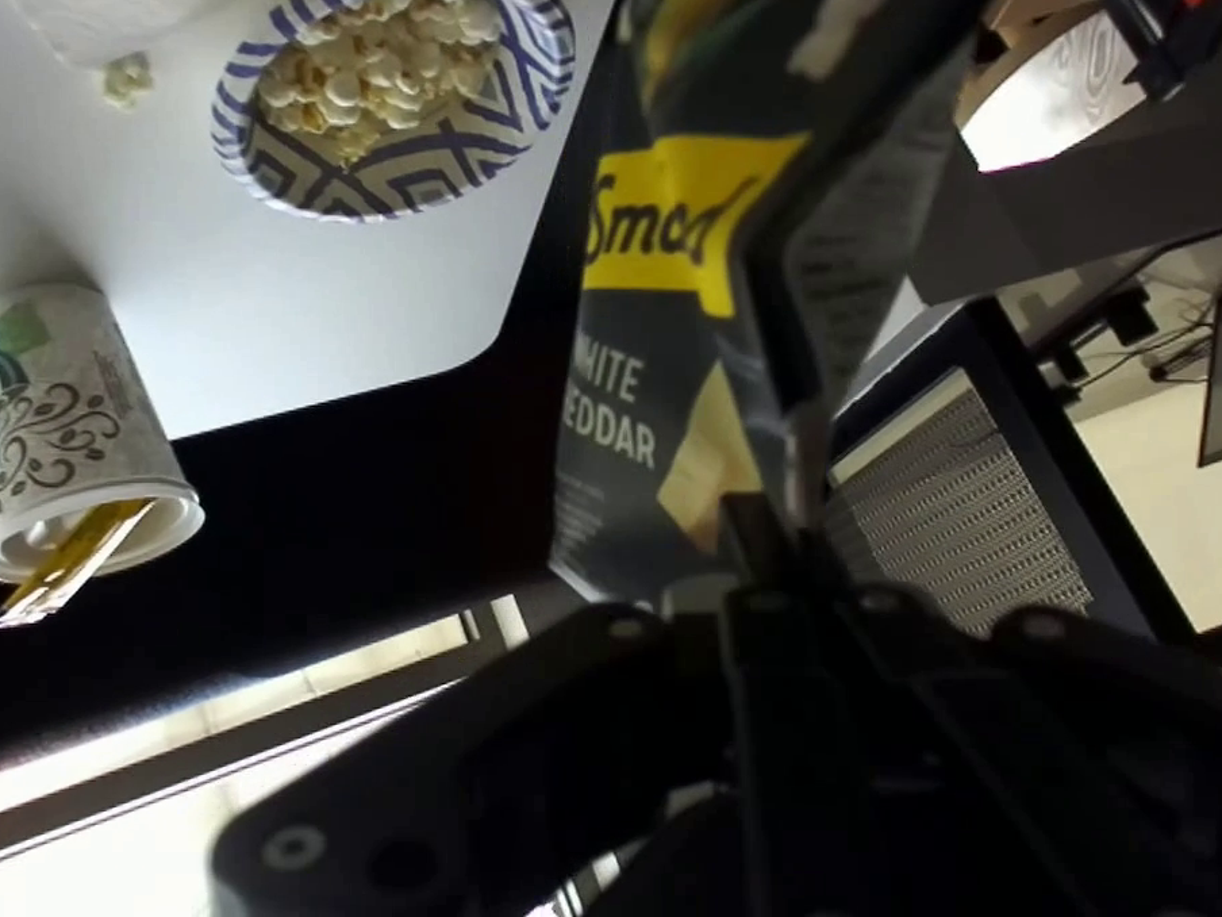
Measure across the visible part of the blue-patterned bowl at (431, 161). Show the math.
True size ≈ 14.5 cm
Edge pixels: (214, 143), (571, 24)
Size in pixels = √((571 - 214)² + (143 - 24)²) = 376 px
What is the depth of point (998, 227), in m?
0.80
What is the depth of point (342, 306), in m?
0.59
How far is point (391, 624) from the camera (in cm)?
109.1
